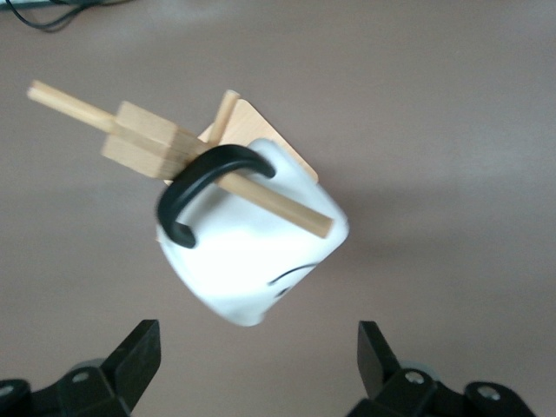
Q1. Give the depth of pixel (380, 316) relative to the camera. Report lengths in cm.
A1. 48.6 centimeters

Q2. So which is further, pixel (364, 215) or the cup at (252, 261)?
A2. pixel (364, 215)

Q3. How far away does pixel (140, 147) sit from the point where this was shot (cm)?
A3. 14.7 centimeters

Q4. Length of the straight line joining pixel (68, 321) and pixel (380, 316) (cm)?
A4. 45.7 centimeters

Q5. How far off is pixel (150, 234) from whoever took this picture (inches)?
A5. 19.1 inches

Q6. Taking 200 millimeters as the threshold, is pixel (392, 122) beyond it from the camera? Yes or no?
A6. yes

